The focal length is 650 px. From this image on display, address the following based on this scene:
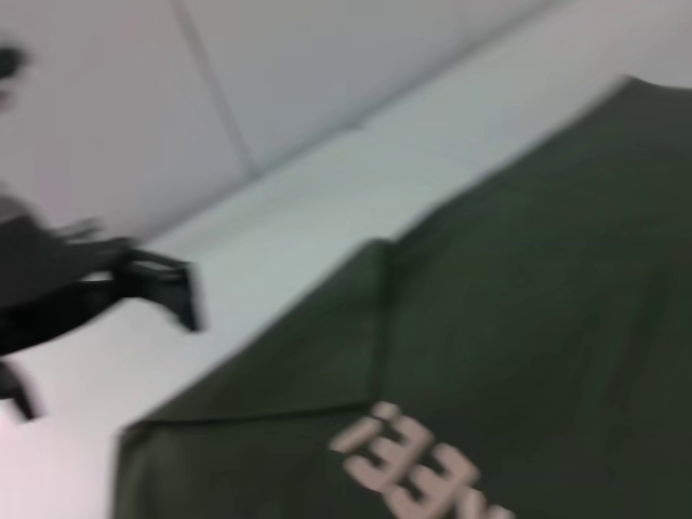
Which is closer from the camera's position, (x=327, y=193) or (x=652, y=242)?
(x=652, y=242)

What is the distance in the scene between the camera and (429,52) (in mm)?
989

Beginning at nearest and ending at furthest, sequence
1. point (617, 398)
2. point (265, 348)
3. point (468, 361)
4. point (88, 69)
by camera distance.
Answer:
point (617, 398) < point (468, 361) < point (265, 348) < point (88, 69)

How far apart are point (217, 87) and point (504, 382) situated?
57.3cm

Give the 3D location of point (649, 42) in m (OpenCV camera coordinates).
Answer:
(0.373, -0.275, 0.830)

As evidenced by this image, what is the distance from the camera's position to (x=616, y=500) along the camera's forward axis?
0.365 meters

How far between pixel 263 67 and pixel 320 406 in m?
0.529

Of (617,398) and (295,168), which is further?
(295,168)

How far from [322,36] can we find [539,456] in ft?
2.194

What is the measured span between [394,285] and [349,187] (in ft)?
0.750

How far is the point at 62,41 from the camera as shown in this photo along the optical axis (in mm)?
741

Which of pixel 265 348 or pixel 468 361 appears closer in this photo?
pixel 468 361

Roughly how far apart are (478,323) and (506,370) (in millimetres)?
57

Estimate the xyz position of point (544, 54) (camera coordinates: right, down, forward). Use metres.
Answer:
(0.266, -0.288, 0.915)

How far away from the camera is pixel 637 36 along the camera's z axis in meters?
0.856

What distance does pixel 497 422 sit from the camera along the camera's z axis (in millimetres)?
433

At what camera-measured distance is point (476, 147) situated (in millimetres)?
759

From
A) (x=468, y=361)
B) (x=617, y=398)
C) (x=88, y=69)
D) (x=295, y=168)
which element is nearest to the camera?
(x=617, y=398)

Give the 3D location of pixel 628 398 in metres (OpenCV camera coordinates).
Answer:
(0.174, 0.086, 0.416)

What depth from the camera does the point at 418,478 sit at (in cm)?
42.0

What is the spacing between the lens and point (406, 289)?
1.909ft

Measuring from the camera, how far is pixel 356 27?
91.6cm

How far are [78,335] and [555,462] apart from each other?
0.529 metres
